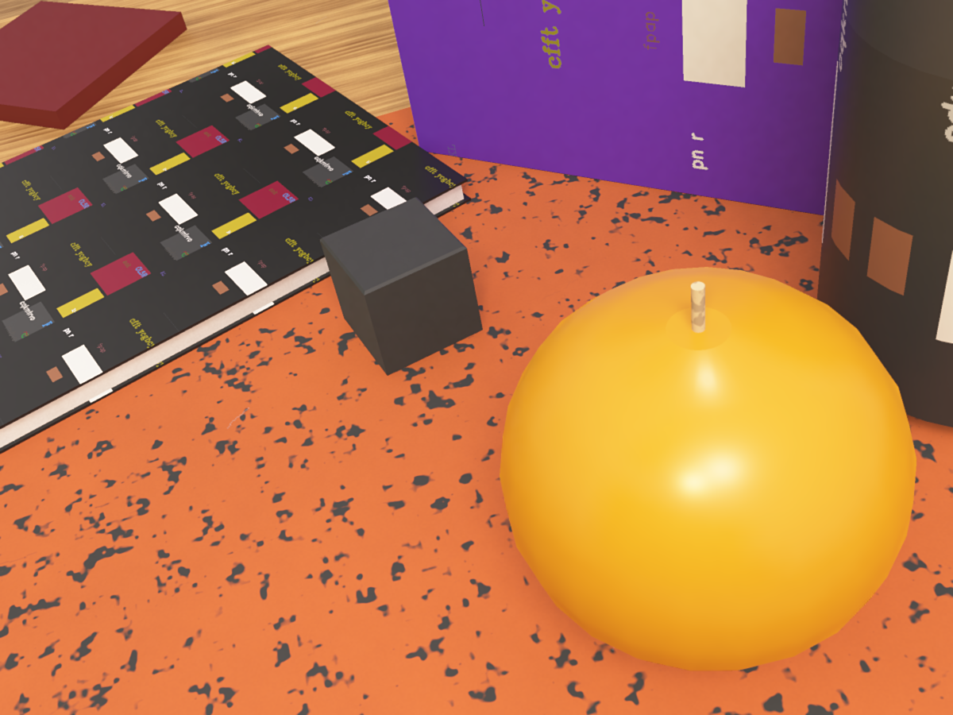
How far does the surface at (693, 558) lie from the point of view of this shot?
18.8 centimeters

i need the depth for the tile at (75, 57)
49.3 centimeters

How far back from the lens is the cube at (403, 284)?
30.1 centimeters

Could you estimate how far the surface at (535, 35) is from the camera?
34.7 centimeters

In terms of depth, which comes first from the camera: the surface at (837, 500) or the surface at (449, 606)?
The surface at (837, 500)

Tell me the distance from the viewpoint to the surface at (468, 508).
27.8 centimeters

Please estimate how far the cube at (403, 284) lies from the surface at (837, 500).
14.8 centimeters

